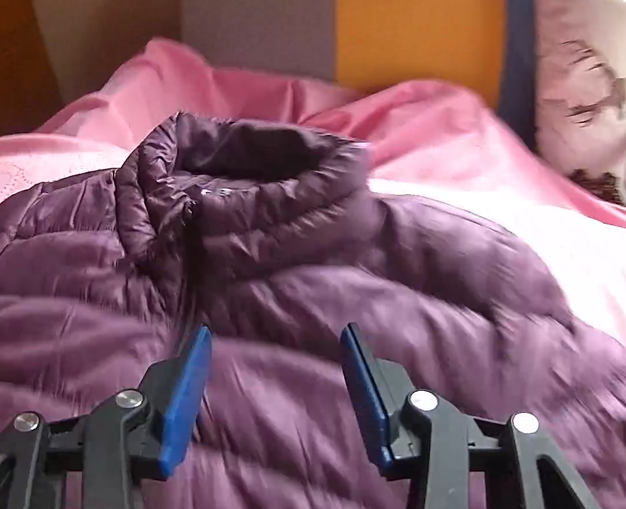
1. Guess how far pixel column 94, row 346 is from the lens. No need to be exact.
Looks like 15 centimetres.
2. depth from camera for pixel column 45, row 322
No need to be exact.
Its depth is about 15 centimetres.
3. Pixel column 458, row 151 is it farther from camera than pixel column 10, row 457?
yep
